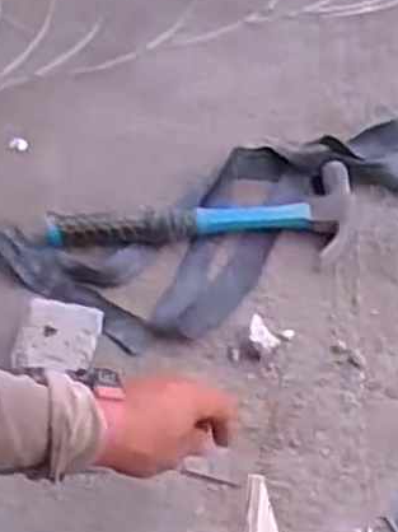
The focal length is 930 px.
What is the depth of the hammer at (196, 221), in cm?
90.5
